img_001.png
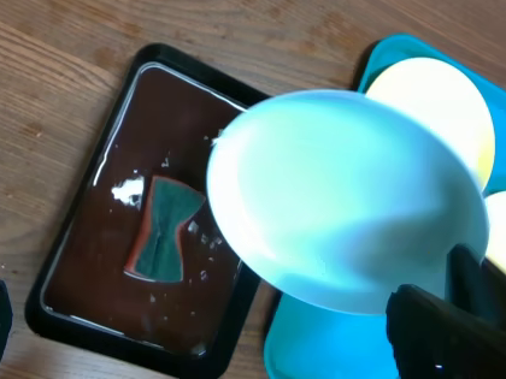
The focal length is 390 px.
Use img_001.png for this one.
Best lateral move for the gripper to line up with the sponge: left.
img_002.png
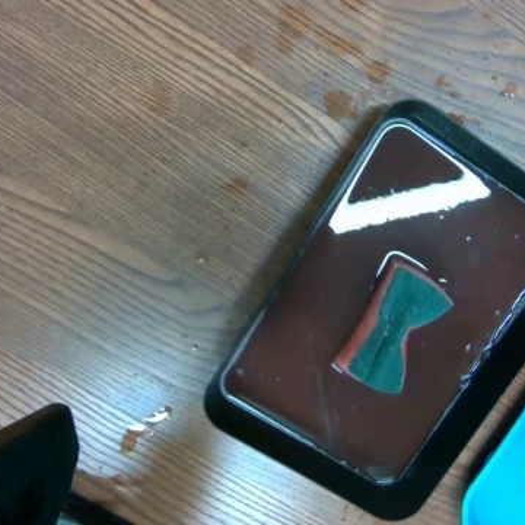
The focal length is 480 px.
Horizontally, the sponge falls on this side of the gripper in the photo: right
